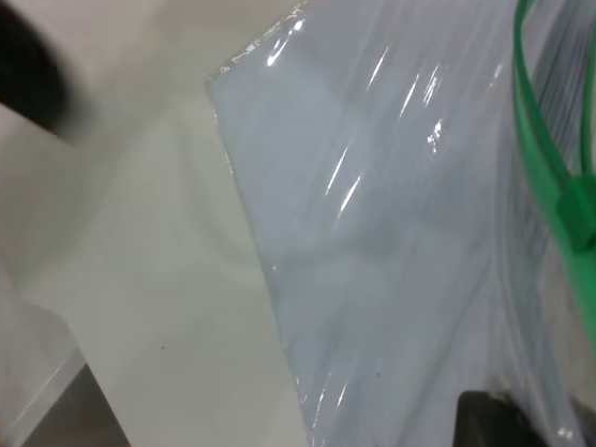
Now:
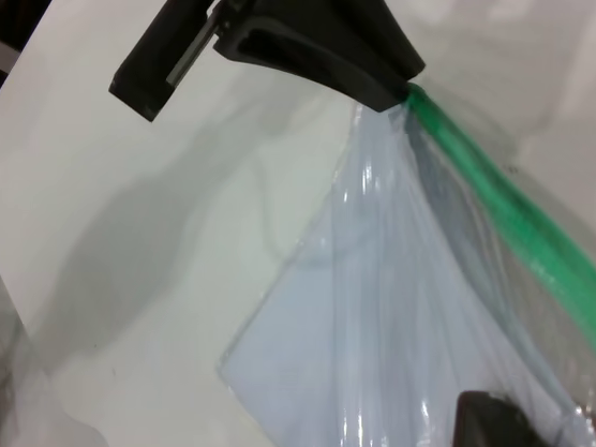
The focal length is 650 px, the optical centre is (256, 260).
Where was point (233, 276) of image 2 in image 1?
[209, 148]
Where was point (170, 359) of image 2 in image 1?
[138, 243]
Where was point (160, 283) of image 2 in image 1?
[124, 156]
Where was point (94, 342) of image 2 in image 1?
[52, 223]
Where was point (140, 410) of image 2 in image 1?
[106, 298]
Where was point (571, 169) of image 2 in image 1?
out of view
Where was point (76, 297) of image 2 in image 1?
[30, 172]
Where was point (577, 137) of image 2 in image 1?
out of view
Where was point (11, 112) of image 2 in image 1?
out of view
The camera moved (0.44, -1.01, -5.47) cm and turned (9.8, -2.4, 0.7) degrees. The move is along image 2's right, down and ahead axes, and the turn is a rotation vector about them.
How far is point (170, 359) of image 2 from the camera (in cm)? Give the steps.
Match in image 1: (138, 243)
Lens distortion: small
Corrected for the turn = (138, 243) rotated by (-9.8, 2.4, -0.7) degrees = (165, 356)
Shift in x = 165 - 170 = -5 px, too small to triangulate
Depth by eye: about 46.9 cm
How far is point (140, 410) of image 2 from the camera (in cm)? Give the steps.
Match in image 1: (106, 298)
Lens distortion: small
Corrected for the turn = (106, 298) rotated by (-9.8, 2.4, -0.7) degrees = (132, 413)
Shift in x = 132 - 140 = -8 px, too small to triangulate
Depth by eye: about 47.5 cm
